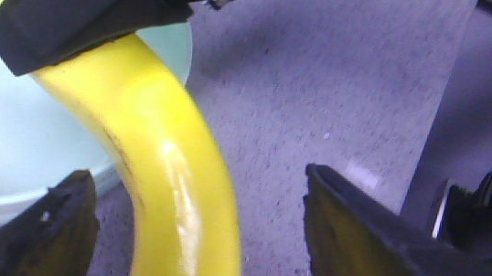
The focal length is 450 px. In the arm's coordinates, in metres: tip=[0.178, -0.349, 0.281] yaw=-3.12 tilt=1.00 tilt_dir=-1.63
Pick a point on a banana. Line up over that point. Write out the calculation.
Banana: pixel (173, 166)
Spot straight below the gripper: (183, 254)
Offset right in the image ≈ -0.005 m
Offset up in the image ≈ 0.026 m
Image right, in the arm's axes = (cos(yaw), sin(yaw)) = (cos(-3.12), sin(-3.12)) = (-1.000, -0.022)
Image up, in the arm's axes = (-sin(yaw), cos(yaw)) = (0.022, -1.000)
Move = offset right × image right + offset up × image up = -0.005 × (-1.000, -0.022) + 0.026 × (0.022, -1.000) = (0.006, -0.026) m
Target = tip + move = (0.178, -0.349) + (0.006, -0.026) = (0.184, -0.375) m
Length of the move = √(0.006² + (-0.026)²) = 0.027 m
Lined up before moving (within 0.02 m)? 0.027 ≥ 0.02, so no
